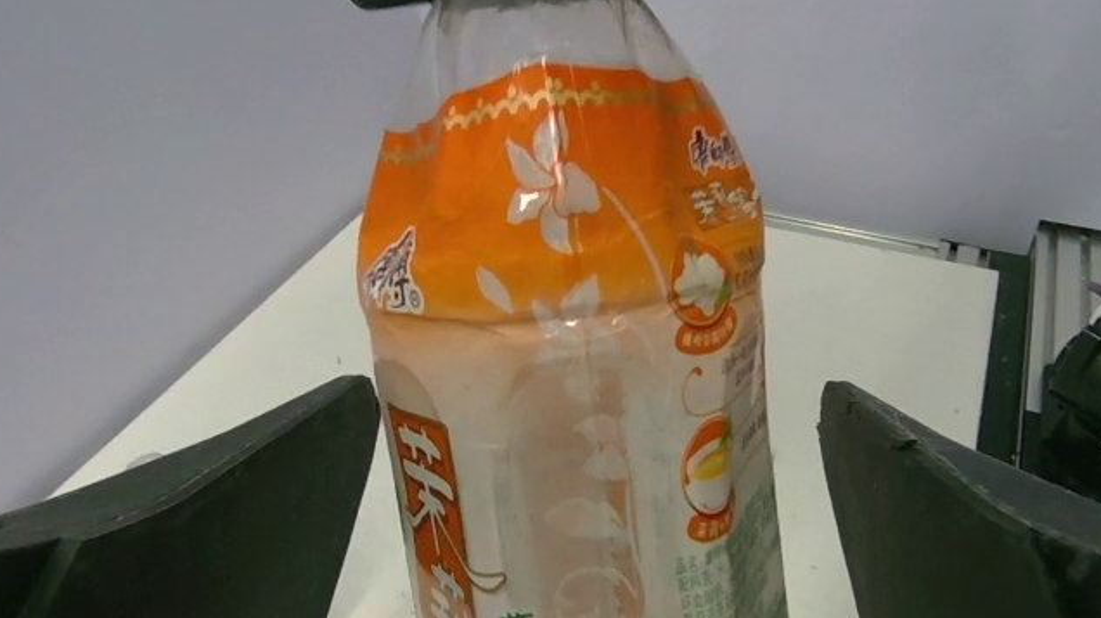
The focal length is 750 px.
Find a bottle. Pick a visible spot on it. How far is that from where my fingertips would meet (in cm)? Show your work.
Where the fingertips would meet: at (595, 394), depth ≈ 14.9 cm
Bottle: at (561, 229), depth ≈ 8.4 cm
Ahead = object depth - fingertip depth = 8.4 - 14.9 = -6.5 cm
Right of the fingertips ≈ -0.2 cm
Down from the fingertips ≈ -2.6 cm
Distance = √(ahead² + right² + down²) = √((-6.5)² + (-0.2)² + (-2.6)²) = 7.0 cm
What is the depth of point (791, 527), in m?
0.552
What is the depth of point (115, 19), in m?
0.592
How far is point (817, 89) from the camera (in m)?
0.773
